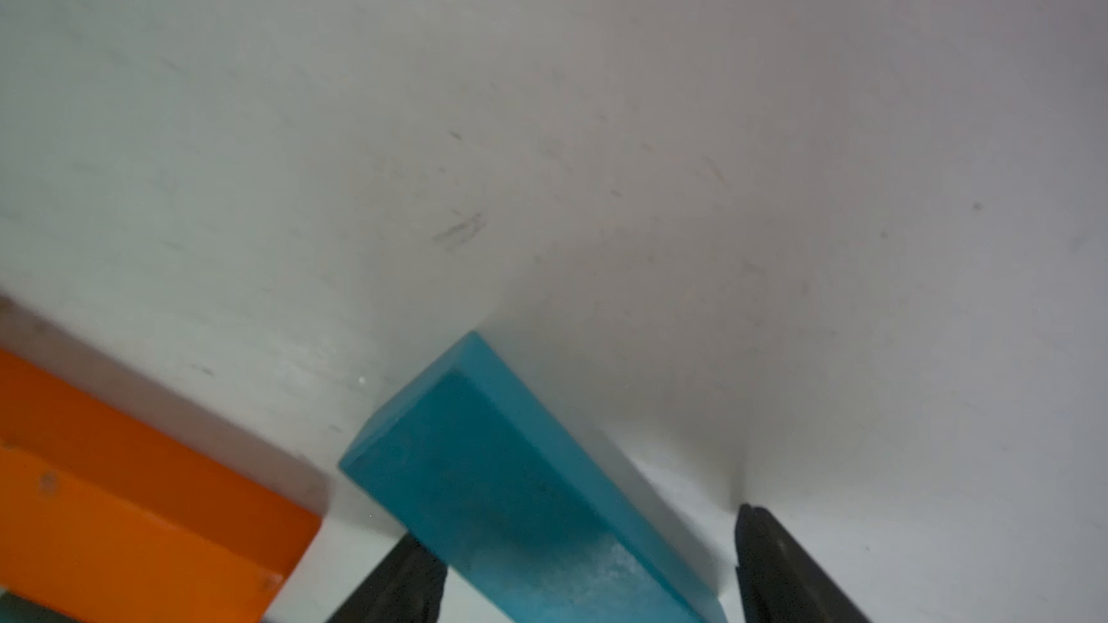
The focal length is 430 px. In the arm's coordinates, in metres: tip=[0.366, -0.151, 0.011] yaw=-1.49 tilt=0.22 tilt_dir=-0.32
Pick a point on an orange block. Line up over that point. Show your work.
Orange block: pixel (138, 539)
Where the gripper would land: (598, 530)
Offset right in the image ≈ -0.083 m
Offset up in the image ≈ 0.014 m, after correcting for the viewing angle (in raw pixels, the point is below the landing spot)
Image right, in the arm's axes = (cos(yaw), sin(yaw)) = (cos(-1.49), sin(-1.49)) = (0.081, -0.997)
Image up, in the arm's axes = (-sin(yaw), cos(yaw)) = (0.997, 0.081)
Move = offset right × image right + offset up × image up = -0.083 × (0.081, -0.997) + 0.014 × (0.997, 0.081) = (0.007, 0.084) m
New position = tip + move = (0.366, -0.151) + (0.007, 0.084) = (0.373, -0.067) m
Distance to move = √(0.007² + 0.084²) = 0.084 m
Lined up already (within 0.02 m)? 0.084 ≥ 0.02, so no
